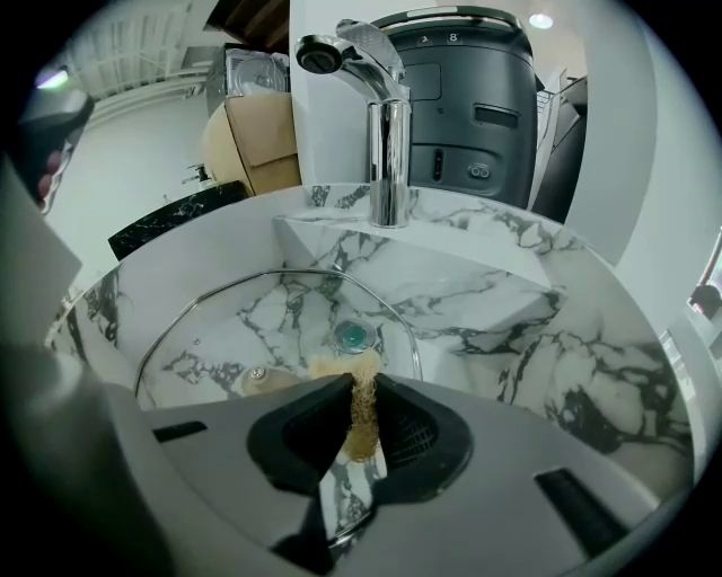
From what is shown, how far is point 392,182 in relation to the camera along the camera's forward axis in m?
0.157

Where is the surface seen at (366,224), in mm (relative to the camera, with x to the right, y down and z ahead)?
(4, -79, 196)

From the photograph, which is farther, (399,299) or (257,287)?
(257,287)

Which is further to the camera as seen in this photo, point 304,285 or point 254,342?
point 304,285

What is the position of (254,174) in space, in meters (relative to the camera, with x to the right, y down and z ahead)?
(-0.382, -0.412, 0.474)

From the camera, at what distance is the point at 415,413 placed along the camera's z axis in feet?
0.216

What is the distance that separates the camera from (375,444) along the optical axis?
0.096 m

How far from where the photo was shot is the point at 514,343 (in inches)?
5.41

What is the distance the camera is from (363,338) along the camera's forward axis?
0.223m

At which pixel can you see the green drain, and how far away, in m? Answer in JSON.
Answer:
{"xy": [354, 333], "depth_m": 0.230}

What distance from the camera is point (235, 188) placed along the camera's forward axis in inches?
19.34

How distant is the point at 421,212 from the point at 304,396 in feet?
0.733

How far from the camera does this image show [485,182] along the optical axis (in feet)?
1.160

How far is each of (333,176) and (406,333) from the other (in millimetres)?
685

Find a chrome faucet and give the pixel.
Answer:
(382, 124)

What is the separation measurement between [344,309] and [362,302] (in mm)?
38

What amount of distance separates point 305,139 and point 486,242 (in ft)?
2.232

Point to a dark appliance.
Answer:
[473, 101]

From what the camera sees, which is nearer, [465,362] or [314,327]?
[465,362]

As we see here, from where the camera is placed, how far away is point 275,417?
55 mm
